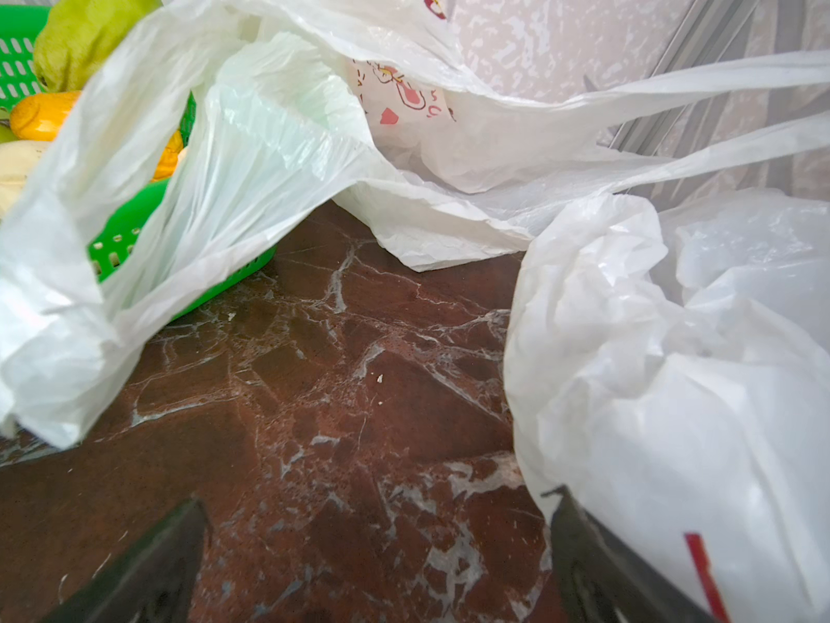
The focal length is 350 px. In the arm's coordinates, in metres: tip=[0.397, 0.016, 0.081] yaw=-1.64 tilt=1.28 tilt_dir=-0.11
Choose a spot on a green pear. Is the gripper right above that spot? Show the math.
Green pear: at (87, 27)
Where the gripper would land: (352, 579)
Error right in the image ≈ -0.186 m
Error up in the image ≈ 0.228 m
Image right, in the arm's axes = (cos(yaw), sin(yaw)) = (cos(-1.64), sin(-1.64)) = (-0.069, -0.998)
Image up, in the arm's axes = (-sin(yaw), cos(yaw)) = (0.998, -0.069)
Move = error right · image right + error up · image up = -0.186 · (-0.069, -0.998) + 0.228 · (0.998, -0.069) = (0.240, 0.170) m
New position = tip + move = (0.397, 0.016) + (0.240, 0.170) = (0.637, 0.186) m
Length of the move = √(0.240² + 0.170²) = 0.294 m
Lined up (within 0.02 m)? 0.294 ≥ 0.02, so no
